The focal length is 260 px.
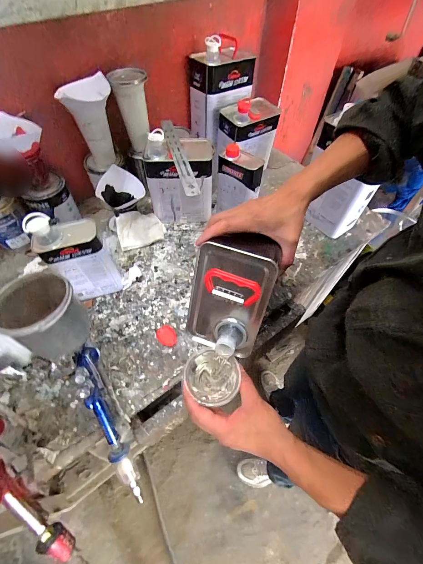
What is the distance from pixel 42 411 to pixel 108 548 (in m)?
0.87

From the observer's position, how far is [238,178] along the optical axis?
0.64m

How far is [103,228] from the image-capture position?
0.74 metres

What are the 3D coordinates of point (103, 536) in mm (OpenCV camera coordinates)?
(-400, 939, 960)

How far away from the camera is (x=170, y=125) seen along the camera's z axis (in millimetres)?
693

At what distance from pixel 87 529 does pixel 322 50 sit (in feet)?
6.01

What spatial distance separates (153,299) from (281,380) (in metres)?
0.92

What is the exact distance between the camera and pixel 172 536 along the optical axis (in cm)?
97.5

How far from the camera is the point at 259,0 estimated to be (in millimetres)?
716

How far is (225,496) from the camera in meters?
1.06

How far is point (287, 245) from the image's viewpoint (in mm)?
355

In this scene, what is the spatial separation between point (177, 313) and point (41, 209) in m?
0.42

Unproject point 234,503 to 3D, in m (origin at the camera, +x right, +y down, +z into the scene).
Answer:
(0.091, 0.897, 1.053)

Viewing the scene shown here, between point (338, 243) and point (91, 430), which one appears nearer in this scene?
point (91, 430)

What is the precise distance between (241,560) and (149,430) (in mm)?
879

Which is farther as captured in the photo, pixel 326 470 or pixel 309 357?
pixel 309 357

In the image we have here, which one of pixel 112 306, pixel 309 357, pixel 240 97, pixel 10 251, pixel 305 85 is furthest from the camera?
pixel 305 85

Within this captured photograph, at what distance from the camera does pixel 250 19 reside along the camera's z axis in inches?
29.44

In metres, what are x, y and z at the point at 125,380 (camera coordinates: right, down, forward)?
(-0.169, 0.194, 0.510)

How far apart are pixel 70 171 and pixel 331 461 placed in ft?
2.85

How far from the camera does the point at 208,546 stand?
38.11 inches

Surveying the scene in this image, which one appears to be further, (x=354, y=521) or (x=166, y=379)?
(x=166, y=379)

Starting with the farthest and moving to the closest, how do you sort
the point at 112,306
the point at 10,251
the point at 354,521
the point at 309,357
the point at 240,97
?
the point at 240,97
the point at 10,251
the point at 112,306
the point at 309,357
the point at 354,521
